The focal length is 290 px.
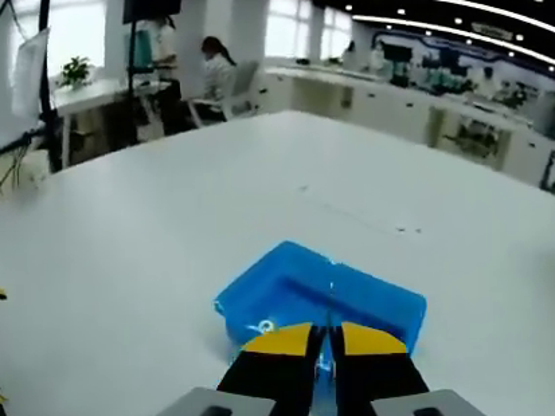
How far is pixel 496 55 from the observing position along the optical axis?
358.4cm

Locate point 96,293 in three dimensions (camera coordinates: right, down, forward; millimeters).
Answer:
(-226, 106, 288)

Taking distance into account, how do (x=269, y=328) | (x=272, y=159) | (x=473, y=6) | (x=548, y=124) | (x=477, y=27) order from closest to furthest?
(x=269, y=328) → (x=272, y=159) → (x=548, y=124) → (x=473, y=6) → (x=477, y=27)

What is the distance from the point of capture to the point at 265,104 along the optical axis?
3.423 metres

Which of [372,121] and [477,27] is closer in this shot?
[372,121]

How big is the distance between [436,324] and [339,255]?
0.525ft

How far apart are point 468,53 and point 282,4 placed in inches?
148.89

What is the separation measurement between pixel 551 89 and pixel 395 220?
5365mm

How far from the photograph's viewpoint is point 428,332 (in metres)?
0.264

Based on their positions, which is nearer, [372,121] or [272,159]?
[272,159]

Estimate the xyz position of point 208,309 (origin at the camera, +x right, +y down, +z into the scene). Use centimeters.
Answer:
(-7.7, 11.1, 29.3)

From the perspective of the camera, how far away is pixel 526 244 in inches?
15.17

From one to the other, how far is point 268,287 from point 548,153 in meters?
2.590

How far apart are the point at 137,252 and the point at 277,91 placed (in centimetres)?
324.5

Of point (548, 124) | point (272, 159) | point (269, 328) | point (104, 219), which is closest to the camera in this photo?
point (269, 328)

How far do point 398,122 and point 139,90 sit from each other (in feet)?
7.388

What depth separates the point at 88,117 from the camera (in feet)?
7.768

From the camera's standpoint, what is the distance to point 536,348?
8.12 inches

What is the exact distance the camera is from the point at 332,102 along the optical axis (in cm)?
371.8

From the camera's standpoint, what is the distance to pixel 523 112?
10.534 feet

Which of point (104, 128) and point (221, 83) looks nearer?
point (221, 83)

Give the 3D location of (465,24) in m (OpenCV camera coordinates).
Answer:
(3.453, -3.499, 3.682)

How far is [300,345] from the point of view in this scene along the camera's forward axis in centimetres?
8.9
